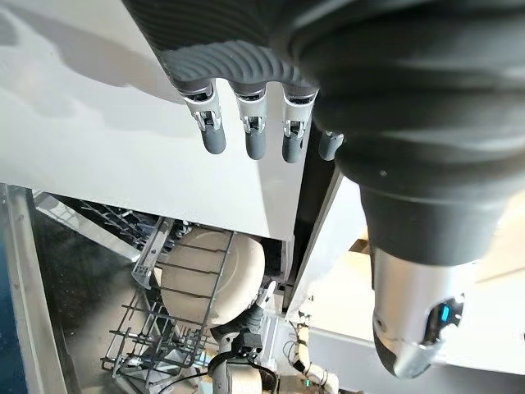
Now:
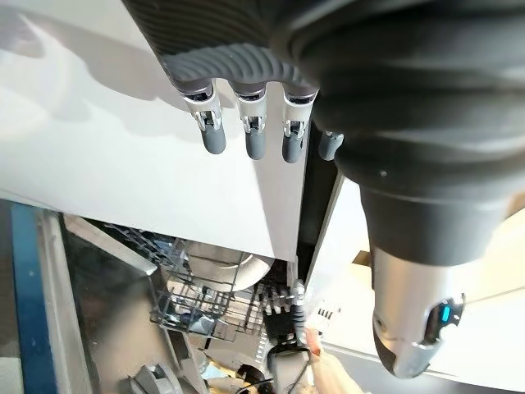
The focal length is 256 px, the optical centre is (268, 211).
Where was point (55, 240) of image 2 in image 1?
[22, 220]
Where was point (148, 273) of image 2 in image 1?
[133, 260]
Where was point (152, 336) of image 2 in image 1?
[139, 325]
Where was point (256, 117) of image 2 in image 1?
on the gripper
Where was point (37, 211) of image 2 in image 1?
[2, 188]
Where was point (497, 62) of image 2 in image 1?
on the gripper
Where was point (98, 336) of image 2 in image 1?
[76, 326]
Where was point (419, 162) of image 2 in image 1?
on the gripper
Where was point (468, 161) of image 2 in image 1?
on the gripper
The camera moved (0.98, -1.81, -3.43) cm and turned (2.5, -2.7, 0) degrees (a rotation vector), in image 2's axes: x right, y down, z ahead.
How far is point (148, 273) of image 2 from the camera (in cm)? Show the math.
In image 1: (133, 260)
Lens distortion: small
Without the rotation = (133, 260) rotated by (-2.5, 2.7, 0) degrees = (147, 270)
Shift in y = 270 − 273 = -3 px, too small to triangulate
Depth ≈ 76.3 cm
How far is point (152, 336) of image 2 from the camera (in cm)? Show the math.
In image 1: (139, 325)
Lens distortion: small
Without the rotation = (139, 325) rotated by (-2.5, 2.7, 0) degrees = (151, 336)
Shift in x = 151 − 152 = -1 px, too small to triangulate
Depth ≈ 61.6 cm
